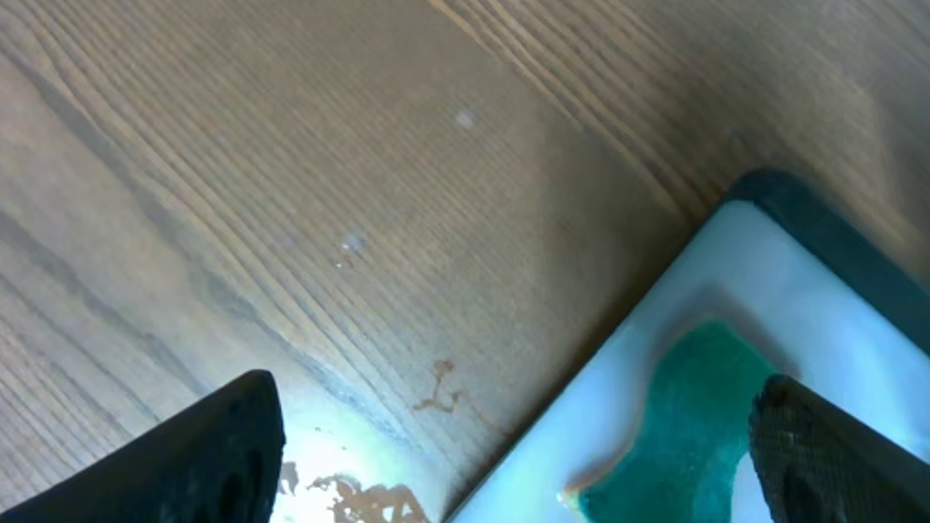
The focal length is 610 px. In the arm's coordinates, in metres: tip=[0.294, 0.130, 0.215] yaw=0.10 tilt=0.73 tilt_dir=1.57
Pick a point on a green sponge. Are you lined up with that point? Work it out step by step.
Green sponge: at (670, 480)
Where the gripper would land if lowered vertically: (474, 370)
Error right in the image ≈ 0.096 m
Error up in the image ≈ -0.051 m
Image right, in the arm's axes = (cos(yaw), sin(yaw)) = (cos(0.10), sin(0.10)) = (0.995, 0.100)
Image up, in the arm's axes = (-sin(yaw), cos(yaw)) = (-0.100, 0.995)
Move = error right × image right + error up × image up = 0.096 × (0.995, 0.100) + (-0.051) × (-0.100, 0.995) = (0.101, -0.041) m
Goal = tip + move = (0.294, 0.130) + (0.101, -0.041) = (0.395, 0.089) m
Length of the move = √(0.101² + (-0.041)²) = 0.109 m
Lined up (within 0.02 m)? 0.109 ≥ 0.02, so no
